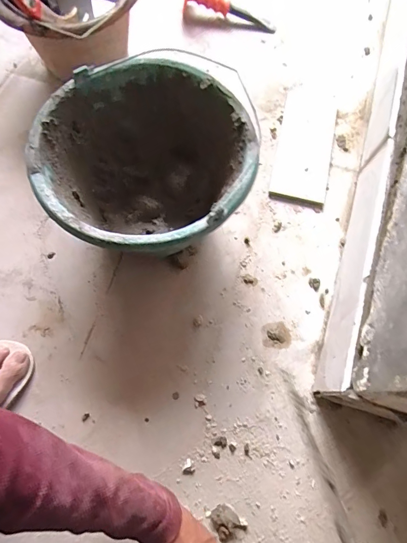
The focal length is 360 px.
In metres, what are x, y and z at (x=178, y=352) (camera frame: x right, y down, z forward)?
(-0.037, 0.118, 0.531)

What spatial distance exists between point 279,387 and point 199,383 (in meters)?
0.116

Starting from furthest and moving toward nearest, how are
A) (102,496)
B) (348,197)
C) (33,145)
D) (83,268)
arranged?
(348,197) → (83,268) → (33,145) → (102,496)

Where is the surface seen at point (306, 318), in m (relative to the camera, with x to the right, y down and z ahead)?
(0.158, 0.072, 0.557)

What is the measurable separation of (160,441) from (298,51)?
30.20 inches

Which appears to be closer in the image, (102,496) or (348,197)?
(102,496)

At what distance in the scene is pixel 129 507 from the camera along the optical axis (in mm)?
321

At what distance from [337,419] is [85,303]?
0.402 meters

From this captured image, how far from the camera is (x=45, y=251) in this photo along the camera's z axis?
1.857ft

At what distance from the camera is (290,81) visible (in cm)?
71.7

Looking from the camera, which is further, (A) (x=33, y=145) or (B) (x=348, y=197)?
(B) (x=348, y=197)

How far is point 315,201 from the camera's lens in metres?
0.622

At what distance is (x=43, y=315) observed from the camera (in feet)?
1.761

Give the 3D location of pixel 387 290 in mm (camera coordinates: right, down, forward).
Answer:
(201, 21, 393)

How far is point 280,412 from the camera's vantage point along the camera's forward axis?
0.510 m

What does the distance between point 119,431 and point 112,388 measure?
0.057 meters

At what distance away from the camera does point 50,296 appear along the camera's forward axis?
1.796 feet

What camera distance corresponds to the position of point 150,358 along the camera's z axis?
20.68 inches

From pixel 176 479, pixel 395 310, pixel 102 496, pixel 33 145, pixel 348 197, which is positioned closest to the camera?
pixel 102 496

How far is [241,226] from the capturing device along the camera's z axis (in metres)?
0.603

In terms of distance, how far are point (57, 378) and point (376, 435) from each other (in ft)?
1.491

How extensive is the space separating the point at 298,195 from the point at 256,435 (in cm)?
38.9

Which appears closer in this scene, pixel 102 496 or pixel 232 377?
pixel 102 496
